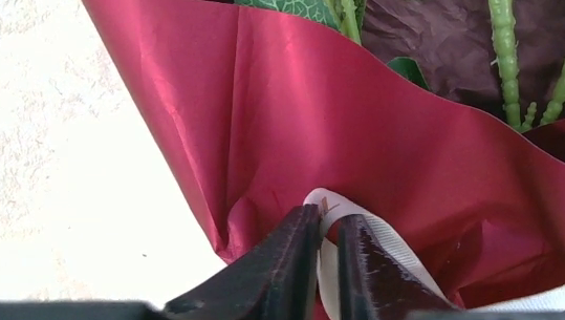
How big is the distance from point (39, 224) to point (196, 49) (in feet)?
0.47

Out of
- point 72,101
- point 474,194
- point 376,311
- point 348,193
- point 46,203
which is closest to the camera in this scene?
point 376,311

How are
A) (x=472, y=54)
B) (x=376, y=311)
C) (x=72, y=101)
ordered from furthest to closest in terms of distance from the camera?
(x=72, y=101) > (x=472, y=54) > (x=376, y=311)

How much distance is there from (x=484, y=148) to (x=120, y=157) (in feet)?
0.51

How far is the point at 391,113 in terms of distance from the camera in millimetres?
120

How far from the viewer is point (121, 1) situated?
12.5 cm

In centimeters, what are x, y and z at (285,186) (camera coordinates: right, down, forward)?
(0.2, 0.9, 15.3)

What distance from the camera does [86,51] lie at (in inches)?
7.49

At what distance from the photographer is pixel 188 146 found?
0.451 feet

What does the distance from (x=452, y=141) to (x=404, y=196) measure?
27 mm

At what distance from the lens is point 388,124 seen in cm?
12.3

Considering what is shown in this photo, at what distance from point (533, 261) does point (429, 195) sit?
0.04 metres

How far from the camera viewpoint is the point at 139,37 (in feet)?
0.42

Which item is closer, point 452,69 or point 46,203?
point 452,69

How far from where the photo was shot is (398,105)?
0.12m

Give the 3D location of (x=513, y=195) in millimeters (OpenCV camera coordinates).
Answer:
(60, 9, 111)

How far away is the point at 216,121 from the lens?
5.41 inches

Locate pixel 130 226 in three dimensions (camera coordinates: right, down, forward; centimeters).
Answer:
(-6.8, 3.0, 22.0)

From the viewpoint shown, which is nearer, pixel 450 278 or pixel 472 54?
pixel 450 278

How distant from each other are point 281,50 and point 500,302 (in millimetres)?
99

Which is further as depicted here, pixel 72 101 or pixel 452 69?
pixel 72 101

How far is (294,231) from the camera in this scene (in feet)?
0.38

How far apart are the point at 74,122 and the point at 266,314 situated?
162 mm
